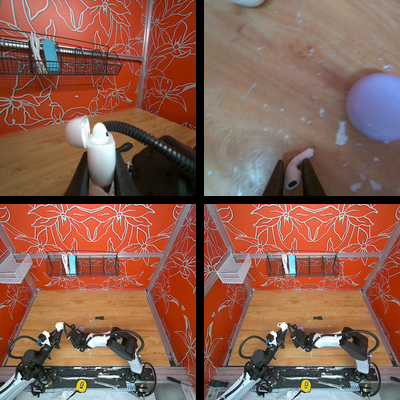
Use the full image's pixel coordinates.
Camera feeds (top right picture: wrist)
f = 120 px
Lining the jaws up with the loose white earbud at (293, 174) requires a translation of 0.1 cm to the right and 0.6 cm down.
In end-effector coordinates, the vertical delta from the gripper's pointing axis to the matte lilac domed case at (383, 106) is 4.5 cm up.
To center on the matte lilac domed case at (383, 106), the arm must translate right.
